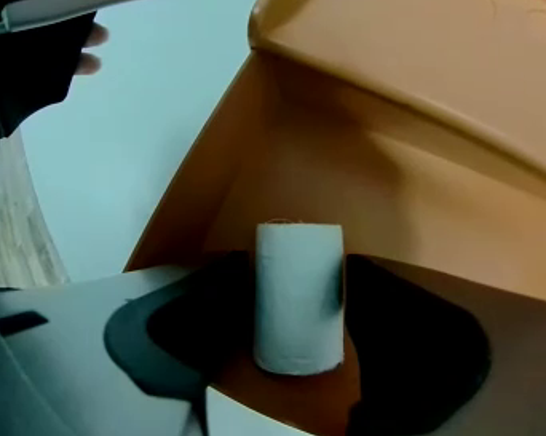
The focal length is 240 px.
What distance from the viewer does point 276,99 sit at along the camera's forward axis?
139mm

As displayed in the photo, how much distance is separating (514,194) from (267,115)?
172 mm

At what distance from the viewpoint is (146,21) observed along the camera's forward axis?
202 millimetres

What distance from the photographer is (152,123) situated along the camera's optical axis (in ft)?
0.574

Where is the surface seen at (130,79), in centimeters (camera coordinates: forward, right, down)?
(18.8, -14.1, -12.2)

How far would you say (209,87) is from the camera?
0.171 meters

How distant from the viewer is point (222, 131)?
0.111 m

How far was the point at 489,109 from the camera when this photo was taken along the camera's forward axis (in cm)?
7.1

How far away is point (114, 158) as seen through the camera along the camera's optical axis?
6.90 inches

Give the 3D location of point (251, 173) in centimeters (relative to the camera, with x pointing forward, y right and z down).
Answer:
(15.0, -1.4, -2.7)

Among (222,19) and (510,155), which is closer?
(510,155)

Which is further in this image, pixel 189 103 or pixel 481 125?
pixel 189 103

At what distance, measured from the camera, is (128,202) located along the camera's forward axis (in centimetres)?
16.7

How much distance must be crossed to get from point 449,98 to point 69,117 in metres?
0.308

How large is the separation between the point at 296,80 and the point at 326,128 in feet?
0.142

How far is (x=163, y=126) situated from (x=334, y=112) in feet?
0.429

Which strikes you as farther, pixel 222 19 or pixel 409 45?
pixel 222 19

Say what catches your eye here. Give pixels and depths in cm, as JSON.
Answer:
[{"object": "small white roll", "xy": [299, 296], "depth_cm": 10.6}, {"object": "orange box", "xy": [468, 88], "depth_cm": 7.3}]
